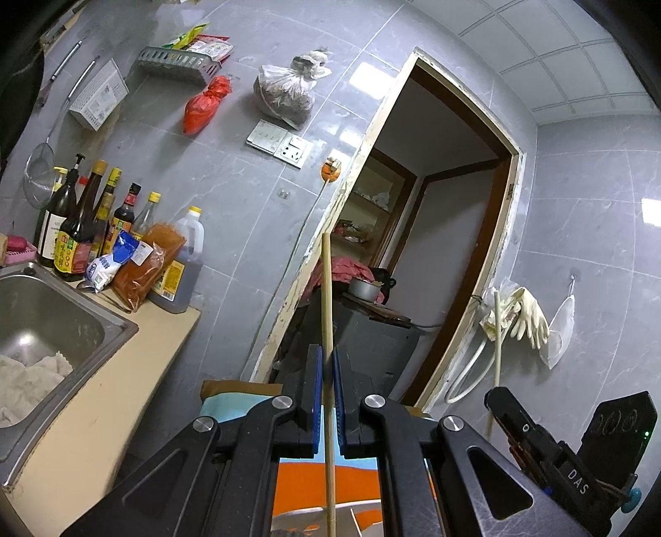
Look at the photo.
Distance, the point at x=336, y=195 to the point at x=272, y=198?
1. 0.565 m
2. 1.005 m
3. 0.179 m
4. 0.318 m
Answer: 3
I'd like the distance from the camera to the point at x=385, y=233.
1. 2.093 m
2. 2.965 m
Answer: 1
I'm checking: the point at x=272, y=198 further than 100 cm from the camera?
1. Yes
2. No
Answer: 2
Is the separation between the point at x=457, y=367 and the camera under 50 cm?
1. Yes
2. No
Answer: 2
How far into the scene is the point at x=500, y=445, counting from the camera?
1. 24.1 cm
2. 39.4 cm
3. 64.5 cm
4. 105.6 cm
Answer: 3
